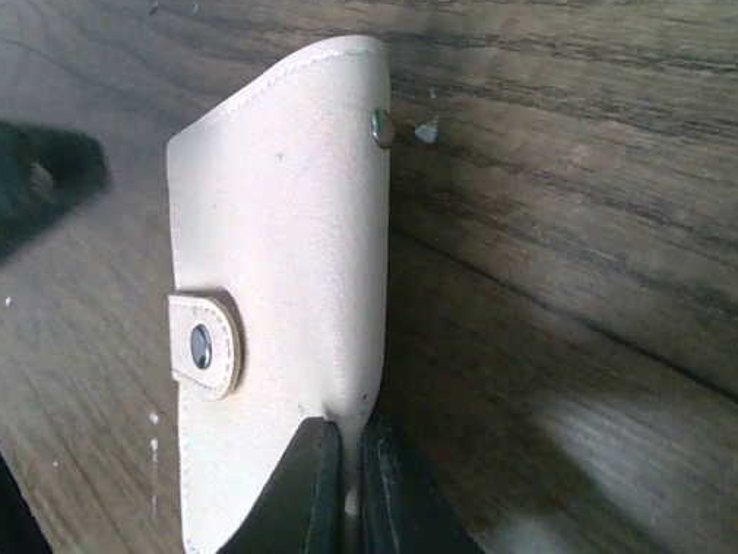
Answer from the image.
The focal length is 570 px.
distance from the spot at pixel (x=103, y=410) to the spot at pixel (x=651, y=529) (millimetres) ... 179
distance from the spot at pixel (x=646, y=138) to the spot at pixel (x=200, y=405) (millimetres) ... 110
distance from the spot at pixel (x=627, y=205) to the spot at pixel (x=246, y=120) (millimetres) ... 74
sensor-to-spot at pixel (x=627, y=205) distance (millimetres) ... 92
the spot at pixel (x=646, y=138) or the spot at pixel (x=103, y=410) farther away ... spot at pixel (x=103, y=410)
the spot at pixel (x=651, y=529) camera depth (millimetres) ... 90
